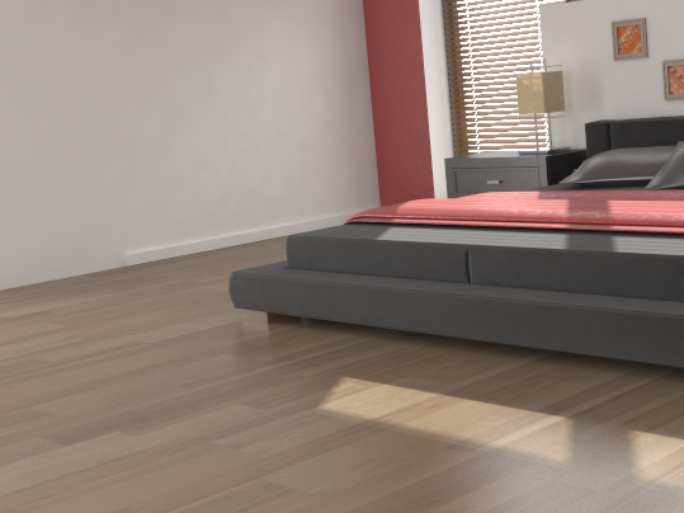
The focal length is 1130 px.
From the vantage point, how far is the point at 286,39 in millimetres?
6765

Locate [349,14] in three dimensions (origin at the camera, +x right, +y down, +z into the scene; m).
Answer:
(0.05, -1.54, 7.09)

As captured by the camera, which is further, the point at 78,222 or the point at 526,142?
the point at 526,142

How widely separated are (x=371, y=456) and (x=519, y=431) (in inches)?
14.1

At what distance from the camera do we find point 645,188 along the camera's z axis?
466cm

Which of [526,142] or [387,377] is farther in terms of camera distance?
[526,142]

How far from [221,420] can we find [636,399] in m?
1.06

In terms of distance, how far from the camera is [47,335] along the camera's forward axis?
4361mm

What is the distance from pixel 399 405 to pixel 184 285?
99.1 inches

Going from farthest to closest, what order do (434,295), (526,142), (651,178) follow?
(526,142), (651,178), (434,295)

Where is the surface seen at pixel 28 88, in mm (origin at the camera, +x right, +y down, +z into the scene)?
(-1573, -847, 5704)

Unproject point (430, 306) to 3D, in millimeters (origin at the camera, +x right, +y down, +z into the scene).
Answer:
(276, 155, 3490)

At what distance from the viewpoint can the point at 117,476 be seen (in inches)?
102

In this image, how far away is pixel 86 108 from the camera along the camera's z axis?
5.92 m

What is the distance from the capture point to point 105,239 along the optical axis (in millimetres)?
6040

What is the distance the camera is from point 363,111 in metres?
7.21

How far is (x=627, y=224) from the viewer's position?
3490 millimetres

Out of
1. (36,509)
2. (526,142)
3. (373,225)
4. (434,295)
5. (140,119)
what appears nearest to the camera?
(36,509)

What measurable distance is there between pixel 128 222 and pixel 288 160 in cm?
115

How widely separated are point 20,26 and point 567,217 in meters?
3.24

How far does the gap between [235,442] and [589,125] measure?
345 centimetres

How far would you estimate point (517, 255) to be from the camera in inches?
134

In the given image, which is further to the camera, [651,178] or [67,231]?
[67,231]
